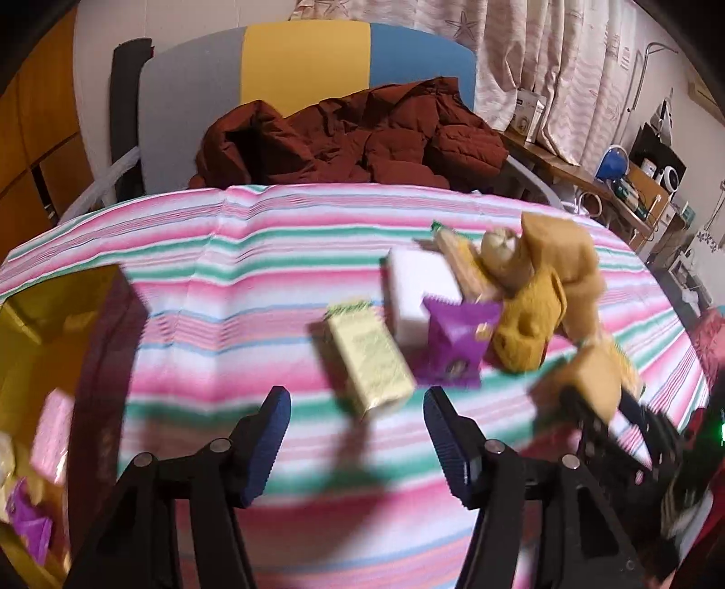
How much distance lies between the dark red jacket at x=354, y=141 and the white block at x=417, y=286, point to point?
1) 138.8 cm
2) 32.2 cm
3) 288.1 cm
4) 66.9 cm
-> 4
I'm curious how wide the green box is.
-> 3.3 cm
distance camera the white block
1) 6.2 cm
2) 11.5 cm
3) 21.2 cm
4) 3.3 cm
-> 3
